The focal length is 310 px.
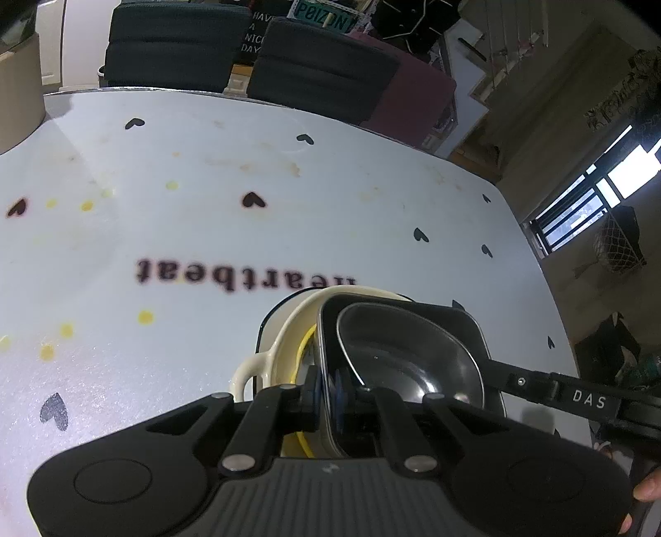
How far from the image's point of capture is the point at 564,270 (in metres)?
1.877

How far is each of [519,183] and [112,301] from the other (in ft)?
10.092

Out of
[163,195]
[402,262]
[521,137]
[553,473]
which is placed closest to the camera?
[553,473]

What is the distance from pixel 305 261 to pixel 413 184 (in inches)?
11.54

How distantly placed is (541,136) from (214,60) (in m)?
2.803

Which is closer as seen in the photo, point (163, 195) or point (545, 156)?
point (163, 195)

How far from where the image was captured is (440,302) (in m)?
0.379

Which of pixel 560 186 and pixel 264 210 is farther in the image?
pixel 560 186

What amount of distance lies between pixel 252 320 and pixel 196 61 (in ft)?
2.548

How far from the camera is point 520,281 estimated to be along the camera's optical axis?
50.8 centimetres

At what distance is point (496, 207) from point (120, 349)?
2.423 ft

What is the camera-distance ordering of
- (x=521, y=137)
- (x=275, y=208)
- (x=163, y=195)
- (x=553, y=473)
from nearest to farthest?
(x=553, y=473) < (x=163, y=195) < (x=275, y=208) < (x=521, y=137)

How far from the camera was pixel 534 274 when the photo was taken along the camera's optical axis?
1.816ft

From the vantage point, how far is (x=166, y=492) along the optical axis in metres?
0.046

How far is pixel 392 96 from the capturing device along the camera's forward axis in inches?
60.90

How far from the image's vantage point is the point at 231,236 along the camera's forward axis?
0.298m

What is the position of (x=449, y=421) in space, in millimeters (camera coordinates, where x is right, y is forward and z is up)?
(33, 76, -33)

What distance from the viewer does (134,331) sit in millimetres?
218

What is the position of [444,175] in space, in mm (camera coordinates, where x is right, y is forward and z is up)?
(237, 568, 264)

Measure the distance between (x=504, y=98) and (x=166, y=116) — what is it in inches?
116.26

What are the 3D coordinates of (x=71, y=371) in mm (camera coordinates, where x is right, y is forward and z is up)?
(-207, 178, -55)

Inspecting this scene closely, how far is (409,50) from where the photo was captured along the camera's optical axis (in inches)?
54.07
